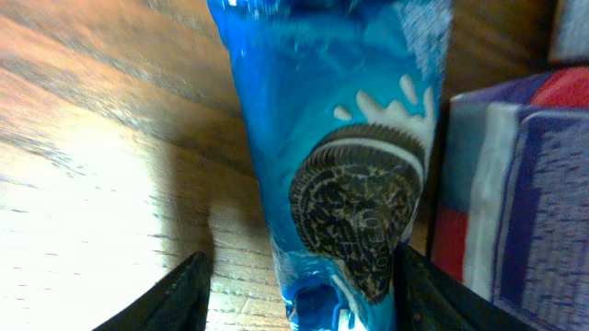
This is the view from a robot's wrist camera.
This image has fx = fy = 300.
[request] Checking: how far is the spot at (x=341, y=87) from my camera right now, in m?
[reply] 0.066 m
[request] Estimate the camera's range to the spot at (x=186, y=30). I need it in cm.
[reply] 8.5 cm
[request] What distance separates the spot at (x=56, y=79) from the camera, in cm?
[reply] 8.0 cm
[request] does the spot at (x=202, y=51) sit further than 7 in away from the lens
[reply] no
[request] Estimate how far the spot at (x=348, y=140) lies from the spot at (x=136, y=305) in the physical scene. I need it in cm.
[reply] 5.7 cm
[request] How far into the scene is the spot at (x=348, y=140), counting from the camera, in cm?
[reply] 6.9 cm
